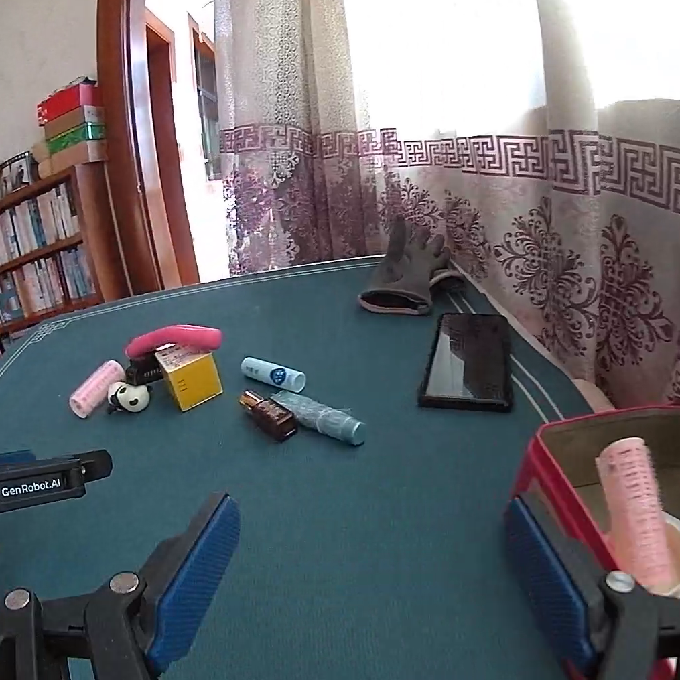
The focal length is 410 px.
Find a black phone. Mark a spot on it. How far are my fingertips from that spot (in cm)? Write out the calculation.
Where the fingertips would meet: at (374, 502), depth ≈ 12.9 cm
Black phone: at (466, 374), depth ≈ 35.3 cm
Forward = object depth − fingertip depth = 35.3 − 12.9 = 22.4 cm
Right of the fingertips ≈ 8.2 cm
Down from the fingertips ≈ -4.9 cm
Total distance = √(forward² + right² + down²) = √(22.4² + 8.2² + (-4.9)²) = 24.4 cm
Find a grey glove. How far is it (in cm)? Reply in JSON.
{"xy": [411, 268], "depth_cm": 51.6}
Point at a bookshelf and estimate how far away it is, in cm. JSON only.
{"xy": [38, 256], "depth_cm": 117.5}
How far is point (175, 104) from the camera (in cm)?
189.9
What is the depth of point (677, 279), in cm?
23.5
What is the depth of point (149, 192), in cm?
137.0
